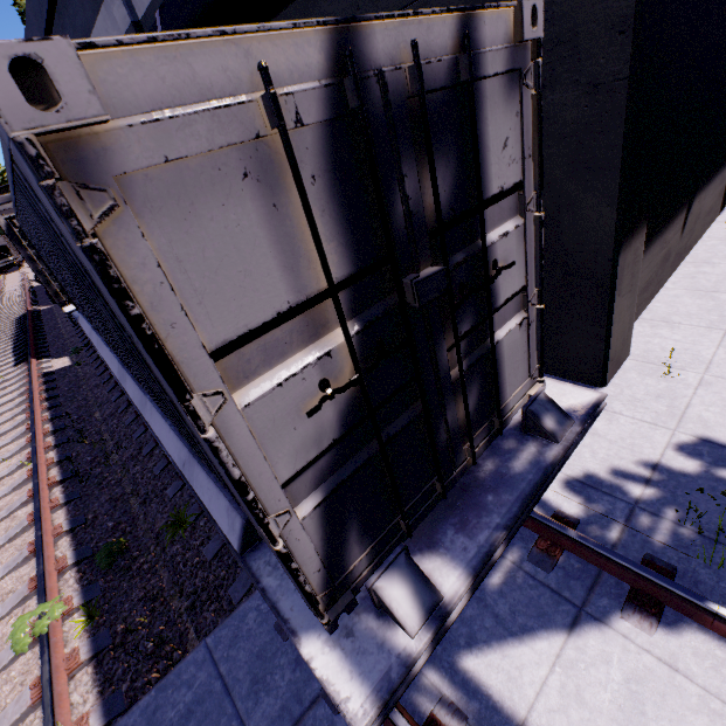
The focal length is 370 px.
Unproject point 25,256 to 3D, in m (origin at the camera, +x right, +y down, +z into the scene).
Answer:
(-10.24, -3.23, 11.34)

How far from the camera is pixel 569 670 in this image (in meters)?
2.86

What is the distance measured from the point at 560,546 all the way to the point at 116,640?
471 centimetres

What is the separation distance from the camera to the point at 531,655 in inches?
118

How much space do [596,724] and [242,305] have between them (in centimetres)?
361

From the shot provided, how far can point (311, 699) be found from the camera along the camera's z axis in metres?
3.12

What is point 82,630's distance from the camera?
4.19 meters

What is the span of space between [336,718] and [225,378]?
3174 mm

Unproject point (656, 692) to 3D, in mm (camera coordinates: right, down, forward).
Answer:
(2070, 2325, 2647)

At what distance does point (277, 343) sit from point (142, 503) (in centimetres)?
574

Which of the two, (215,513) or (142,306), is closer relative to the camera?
(142,306)

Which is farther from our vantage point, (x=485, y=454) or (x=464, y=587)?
(x=485, y=454)

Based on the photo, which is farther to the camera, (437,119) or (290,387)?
(437,119)

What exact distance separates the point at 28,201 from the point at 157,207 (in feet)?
6.60

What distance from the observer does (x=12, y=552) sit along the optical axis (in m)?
5.54

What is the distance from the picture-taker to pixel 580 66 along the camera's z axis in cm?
360

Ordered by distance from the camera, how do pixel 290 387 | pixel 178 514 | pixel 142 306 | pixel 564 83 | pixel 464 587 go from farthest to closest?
1. pixel 178 514
2. pixel 564 83
3. pixel 464 587
4. pixel 290 387
5. pixel 142 306

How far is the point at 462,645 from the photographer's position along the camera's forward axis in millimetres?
3161

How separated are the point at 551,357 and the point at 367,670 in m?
4.85

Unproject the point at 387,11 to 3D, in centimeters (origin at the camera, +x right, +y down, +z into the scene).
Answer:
(32, -459, 486)

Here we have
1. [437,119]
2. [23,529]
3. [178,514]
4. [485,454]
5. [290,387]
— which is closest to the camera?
[290,387]

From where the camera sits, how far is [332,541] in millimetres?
2030

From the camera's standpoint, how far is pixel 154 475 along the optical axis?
6245 millimetres
